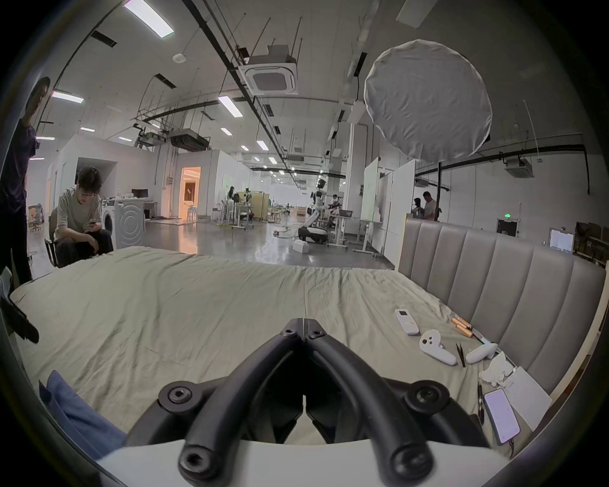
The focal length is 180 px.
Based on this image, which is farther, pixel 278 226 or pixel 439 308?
pixel 278 226

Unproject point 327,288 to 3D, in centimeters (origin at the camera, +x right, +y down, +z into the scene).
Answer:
(9.7, 19.3, 76.2)

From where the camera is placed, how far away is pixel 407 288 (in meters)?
0.788

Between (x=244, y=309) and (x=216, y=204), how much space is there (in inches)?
268.54

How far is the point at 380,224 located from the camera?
3.716 meters

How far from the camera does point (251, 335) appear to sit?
1.367ft

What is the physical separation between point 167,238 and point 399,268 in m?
4.344

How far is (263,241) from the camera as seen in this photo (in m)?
4.057

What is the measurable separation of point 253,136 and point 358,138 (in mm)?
4239

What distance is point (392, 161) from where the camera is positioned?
229.44 inches

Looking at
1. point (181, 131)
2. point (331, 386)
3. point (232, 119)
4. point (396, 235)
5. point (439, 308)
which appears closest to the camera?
point (331, 386)

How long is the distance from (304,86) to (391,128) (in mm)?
5191

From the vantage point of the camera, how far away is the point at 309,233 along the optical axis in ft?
13.450

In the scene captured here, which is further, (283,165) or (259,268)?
(283,165)

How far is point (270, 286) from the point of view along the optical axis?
2.393 ft

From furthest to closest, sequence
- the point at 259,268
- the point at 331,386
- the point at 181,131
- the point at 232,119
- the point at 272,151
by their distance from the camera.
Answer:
the point at 272,151 > the point at 232,119 > the point at 181,131 > the point at 259,268 > the point at 331,386

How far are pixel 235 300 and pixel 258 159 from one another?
762.9cm

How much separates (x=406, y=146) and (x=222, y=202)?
21.785ft

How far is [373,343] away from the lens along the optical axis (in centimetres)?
42.0

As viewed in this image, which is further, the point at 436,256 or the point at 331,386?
the point at 436,256

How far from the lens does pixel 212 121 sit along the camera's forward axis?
554.1 cm

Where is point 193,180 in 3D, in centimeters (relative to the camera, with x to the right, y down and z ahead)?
(-458.4, -259.1, 621.5)

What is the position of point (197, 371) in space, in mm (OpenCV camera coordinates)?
(-219, 261, 263)
